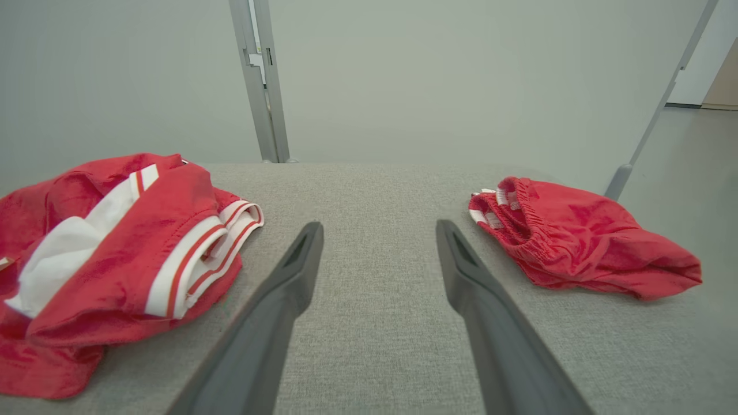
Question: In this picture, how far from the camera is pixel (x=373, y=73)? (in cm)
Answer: 65.5 cm

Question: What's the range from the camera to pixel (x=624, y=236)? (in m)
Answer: 0.228 m

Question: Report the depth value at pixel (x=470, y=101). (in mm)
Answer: 690 mm

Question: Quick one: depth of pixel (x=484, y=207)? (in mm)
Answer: 308 mm

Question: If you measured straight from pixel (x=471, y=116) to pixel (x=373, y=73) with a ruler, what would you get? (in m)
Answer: 0.266 m

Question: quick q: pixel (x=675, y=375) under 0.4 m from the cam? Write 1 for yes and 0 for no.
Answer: 1

